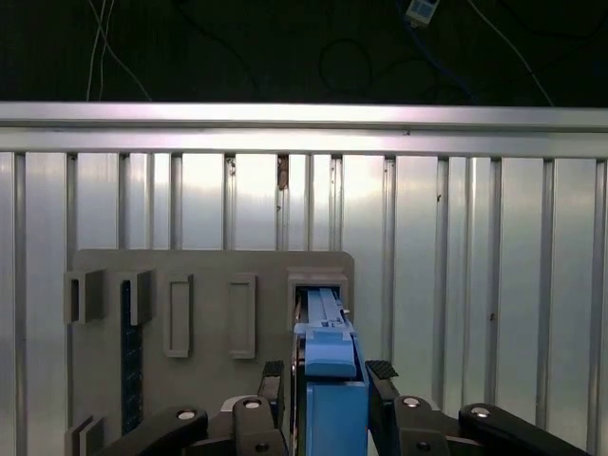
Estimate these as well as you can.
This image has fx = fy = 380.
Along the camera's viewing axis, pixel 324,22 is 1.088 metres out.
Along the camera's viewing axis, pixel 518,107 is 0.278 metres out.
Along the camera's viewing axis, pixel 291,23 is 1.089 metres out.
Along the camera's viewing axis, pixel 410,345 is 0.284 metres out.
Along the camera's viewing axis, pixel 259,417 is 0.100 metres out.
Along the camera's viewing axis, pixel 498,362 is 0.282 metres out.
